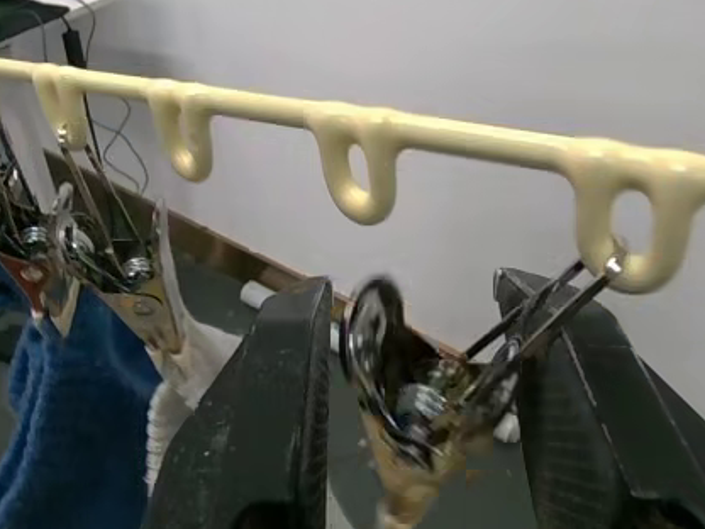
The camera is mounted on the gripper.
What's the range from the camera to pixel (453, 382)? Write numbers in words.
Nine centimetres
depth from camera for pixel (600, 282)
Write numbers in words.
Nine centimetres
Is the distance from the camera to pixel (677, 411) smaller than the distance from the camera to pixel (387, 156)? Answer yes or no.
Yes
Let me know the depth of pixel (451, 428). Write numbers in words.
Eight centimetres
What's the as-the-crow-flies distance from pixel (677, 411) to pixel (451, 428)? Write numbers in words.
Three centimetres
